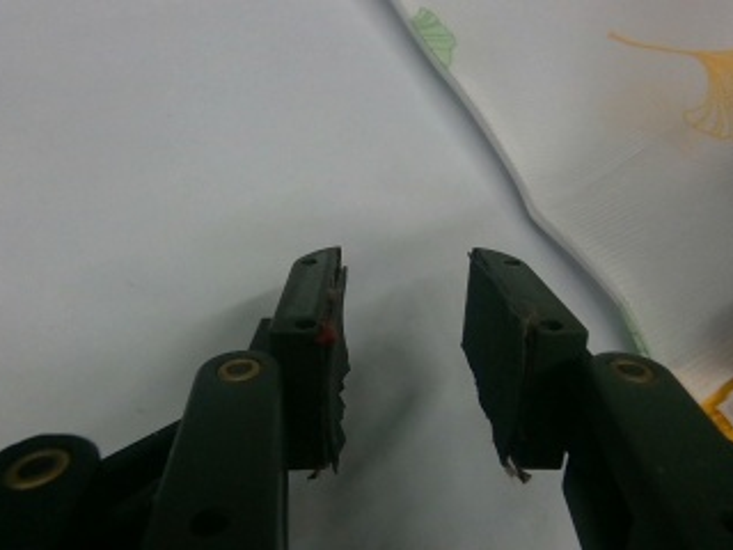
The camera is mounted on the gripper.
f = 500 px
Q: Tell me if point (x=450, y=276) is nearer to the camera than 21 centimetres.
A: yes
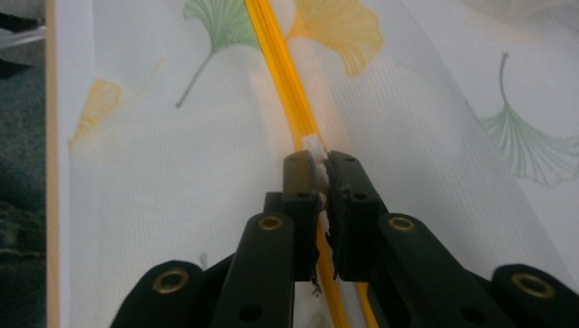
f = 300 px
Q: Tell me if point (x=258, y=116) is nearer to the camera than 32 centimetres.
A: yes
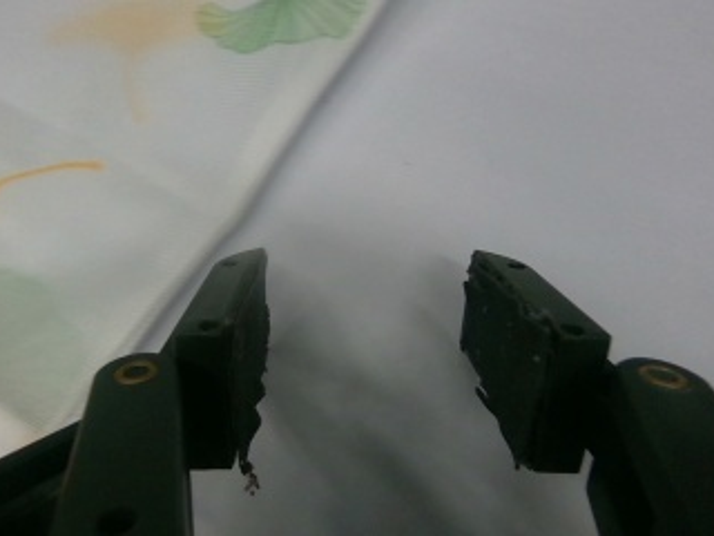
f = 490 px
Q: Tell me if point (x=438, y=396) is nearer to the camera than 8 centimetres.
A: no
